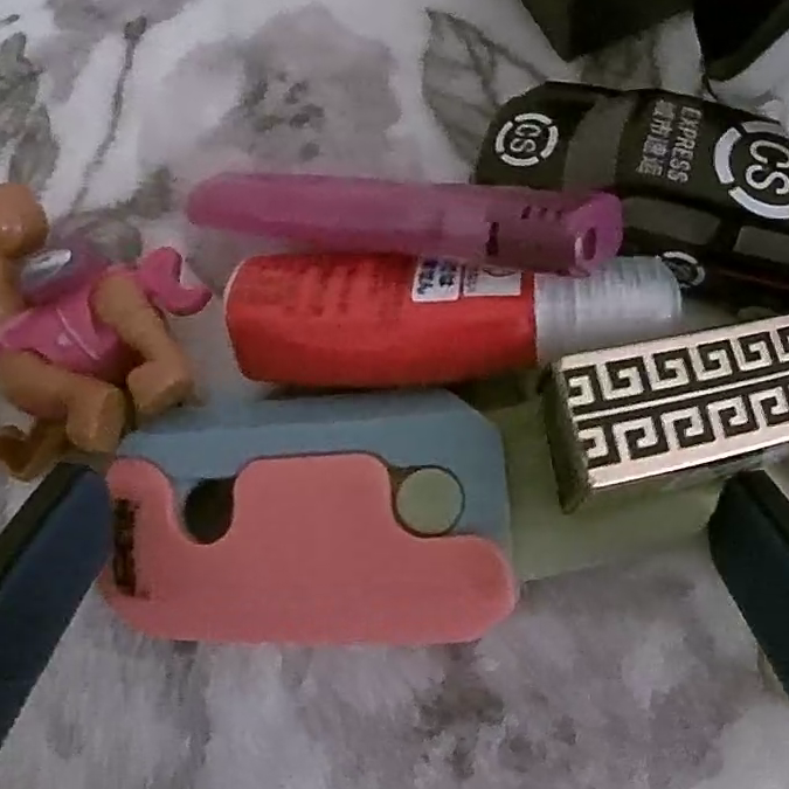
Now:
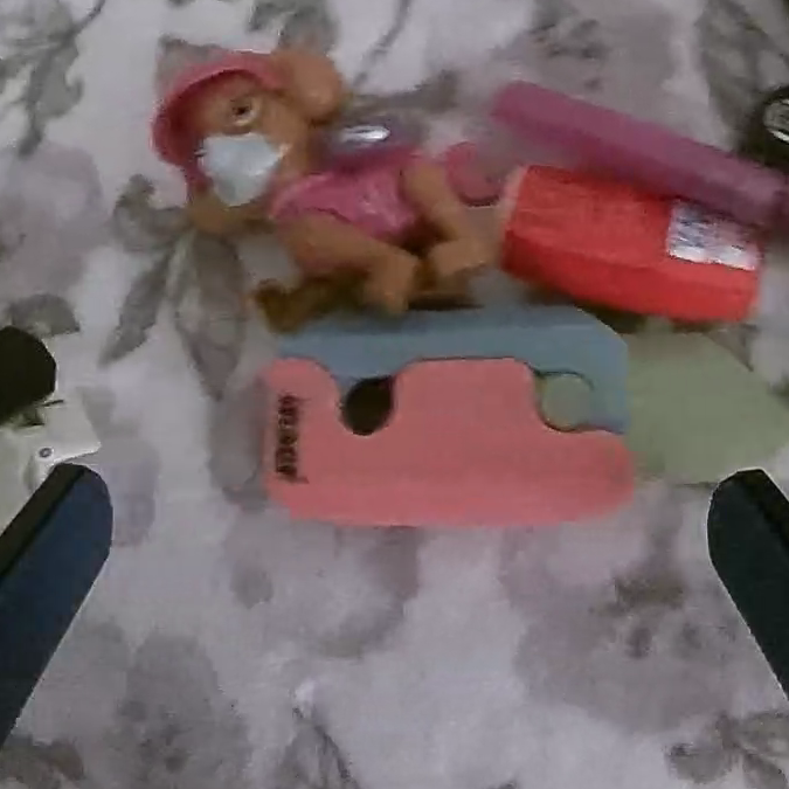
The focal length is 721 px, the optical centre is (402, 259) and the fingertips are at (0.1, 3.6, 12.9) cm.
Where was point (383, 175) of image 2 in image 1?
[77, 302]
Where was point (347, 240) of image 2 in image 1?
[50, 379]
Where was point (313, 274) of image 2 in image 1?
[40, 416]
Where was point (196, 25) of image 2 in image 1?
out of view
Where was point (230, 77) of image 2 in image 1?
out of view
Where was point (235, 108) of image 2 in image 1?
out of view
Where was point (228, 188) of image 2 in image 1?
out of view
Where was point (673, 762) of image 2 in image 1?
out of view
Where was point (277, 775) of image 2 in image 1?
out of view
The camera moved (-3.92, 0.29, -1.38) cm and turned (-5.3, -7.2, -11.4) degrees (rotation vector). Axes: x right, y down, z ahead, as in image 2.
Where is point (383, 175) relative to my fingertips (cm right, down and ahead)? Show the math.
Match in image 1: (77, 302)
Lens distortion: too large to triangulate
Estimated depth ≈ 14.2 cm
Right of the camera = (x − centre x) × depth / focal length = (383 − 402) × 14.2 / 721 = -0.4 cm
Down from the camera = (y − centre y) × depth / focal length = (175 − 259) × 14.2 / 721 = -1.7 cm
Offset = (right, down, depth) − fingertips = (-0.4, -1.7, 14.2) − (0.1, 3.6, 12.9) = (-0.5, -5.3, 1.3) cm
Would the fingertips close on that exact spot? no
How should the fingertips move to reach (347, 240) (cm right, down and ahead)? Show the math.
Match in image 1: (50, 379)
Lens distortion: too large to triangulate
Estimated depth ≈ 13.7 cm
Right of the camera = (x − centre x) × depth / focal length = (347 − 402) × 13.7 / 721 = -1.0 cm
Down from the camera = (y − centre y) × depth / focal length = (240 − 259) × 13.7 / 721 = -0.4 cm
Offset = (right, down, depth) − fingertips = (-1.0, -0.4, 13.7) − (0.1, 3.6, 12.9) = (-1.1, -4.0, 0.8) cm
Would the fingertips close on that exact spot? no
